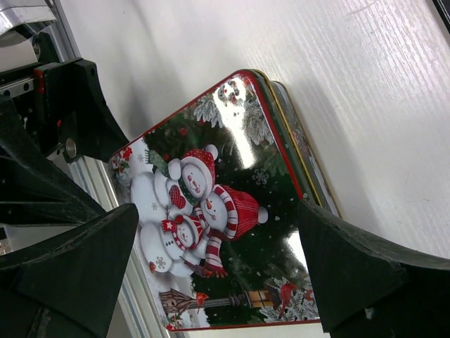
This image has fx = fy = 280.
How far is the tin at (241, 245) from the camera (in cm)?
19.2
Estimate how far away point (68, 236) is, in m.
0.095
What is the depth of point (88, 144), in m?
0.287
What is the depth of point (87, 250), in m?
0.096
